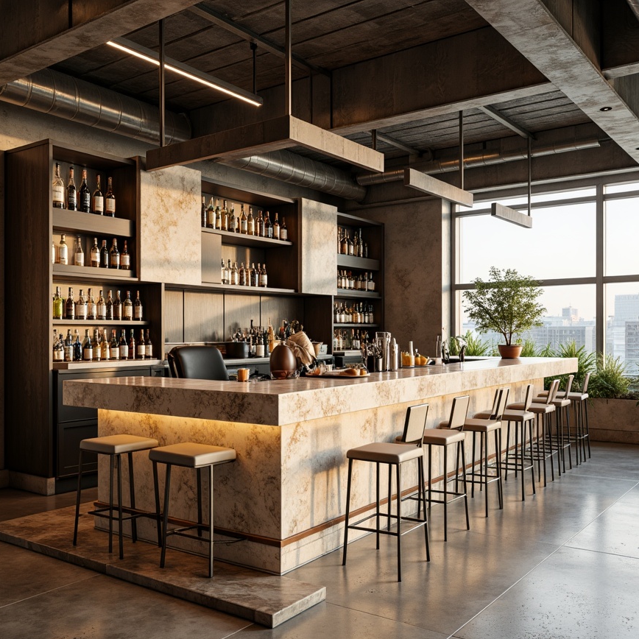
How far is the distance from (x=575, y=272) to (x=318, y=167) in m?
3.83

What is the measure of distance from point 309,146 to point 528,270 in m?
6.12

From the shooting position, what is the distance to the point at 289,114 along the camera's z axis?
4206 millimetres

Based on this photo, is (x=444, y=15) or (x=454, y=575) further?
(x=444, y=15)

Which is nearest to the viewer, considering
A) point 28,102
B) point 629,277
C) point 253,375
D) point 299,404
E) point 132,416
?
point 299,404

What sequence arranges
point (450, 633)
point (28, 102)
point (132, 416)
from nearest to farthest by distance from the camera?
point (450, 633) → point (132, 416) → point (28, 102)

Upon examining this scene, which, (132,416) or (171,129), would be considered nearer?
(132,416)

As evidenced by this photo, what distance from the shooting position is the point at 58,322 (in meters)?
5.87

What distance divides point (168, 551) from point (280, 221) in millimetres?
5332

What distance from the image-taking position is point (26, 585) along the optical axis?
358 cm

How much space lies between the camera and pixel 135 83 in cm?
649

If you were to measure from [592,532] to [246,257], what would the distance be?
208 inches

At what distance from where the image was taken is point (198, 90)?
6786mm

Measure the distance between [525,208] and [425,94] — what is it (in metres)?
4.37

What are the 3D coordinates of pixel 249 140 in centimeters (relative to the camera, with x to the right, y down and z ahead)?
(-46, -119, 438)

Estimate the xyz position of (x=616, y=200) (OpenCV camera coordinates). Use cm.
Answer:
(399, -160, 892)

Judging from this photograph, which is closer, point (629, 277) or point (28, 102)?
point (28, 102)

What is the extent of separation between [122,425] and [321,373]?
4.66 ft

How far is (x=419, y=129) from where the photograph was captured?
819cm

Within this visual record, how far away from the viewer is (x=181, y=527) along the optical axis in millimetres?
4132

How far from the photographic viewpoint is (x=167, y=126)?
6.88 m

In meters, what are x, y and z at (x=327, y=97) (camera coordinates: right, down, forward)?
(0.07, -2.11, 6.29)

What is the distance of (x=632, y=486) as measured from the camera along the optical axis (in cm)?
592
